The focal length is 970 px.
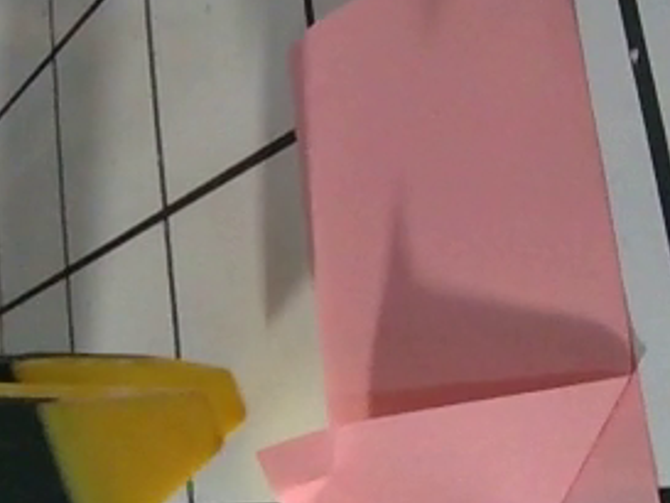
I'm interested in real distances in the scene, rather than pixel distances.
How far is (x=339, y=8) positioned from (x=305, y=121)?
3.2 centimetres

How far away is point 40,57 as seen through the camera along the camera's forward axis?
0.449 metres

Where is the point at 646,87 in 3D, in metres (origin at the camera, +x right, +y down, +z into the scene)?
(0.056, -0.030, 0.171)

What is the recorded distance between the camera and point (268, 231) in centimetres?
27.9

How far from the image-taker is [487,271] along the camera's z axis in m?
0.206

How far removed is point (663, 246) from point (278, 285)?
13.0 cm

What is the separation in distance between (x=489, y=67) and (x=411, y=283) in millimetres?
54

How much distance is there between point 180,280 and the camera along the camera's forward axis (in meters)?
0.327

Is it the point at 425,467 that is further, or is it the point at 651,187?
the point at 425,467

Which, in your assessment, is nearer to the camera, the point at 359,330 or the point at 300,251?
the point at 359,330

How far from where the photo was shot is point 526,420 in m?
0.196

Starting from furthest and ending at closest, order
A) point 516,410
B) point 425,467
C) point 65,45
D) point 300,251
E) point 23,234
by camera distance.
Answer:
point 23,234
point 65,45
point 300,251
point 425,467
point 516,410

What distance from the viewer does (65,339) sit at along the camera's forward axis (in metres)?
0.420

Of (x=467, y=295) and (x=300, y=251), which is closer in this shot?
(x=467, y=295)

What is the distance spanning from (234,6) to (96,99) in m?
0.114

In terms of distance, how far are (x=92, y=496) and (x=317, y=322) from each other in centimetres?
7.8

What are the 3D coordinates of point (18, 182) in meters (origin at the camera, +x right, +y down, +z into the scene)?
(-0.154, -0.034, 0.474)

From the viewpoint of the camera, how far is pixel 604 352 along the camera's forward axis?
180 millimetres

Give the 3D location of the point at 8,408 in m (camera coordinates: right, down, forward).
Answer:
(-0.067, 0.032, 0.204)

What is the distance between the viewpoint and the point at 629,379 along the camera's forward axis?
17.5 cm

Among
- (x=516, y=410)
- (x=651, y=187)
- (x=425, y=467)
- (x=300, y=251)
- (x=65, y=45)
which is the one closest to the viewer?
(x=651, y=187)

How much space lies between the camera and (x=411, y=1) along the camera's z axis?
22.6 centimetres

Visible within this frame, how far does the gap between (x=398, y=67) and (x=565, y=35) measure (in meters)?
0.053
